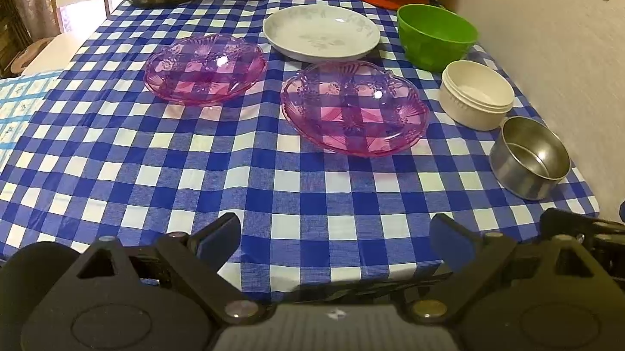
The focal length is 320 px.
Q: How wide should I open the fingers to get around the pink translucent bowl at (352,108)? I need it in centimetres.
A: 20 cm
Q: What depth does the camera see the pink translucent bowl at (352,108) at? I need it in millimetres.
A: 441 mm
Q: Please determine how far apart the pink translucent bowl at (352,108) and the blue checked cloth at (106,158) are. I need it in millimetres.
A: 336 mm
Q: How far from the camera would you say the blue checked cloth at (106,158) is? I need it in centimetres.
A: 32 cm
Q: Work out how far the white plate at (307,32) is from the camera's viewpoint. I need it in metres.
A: 0.57 m
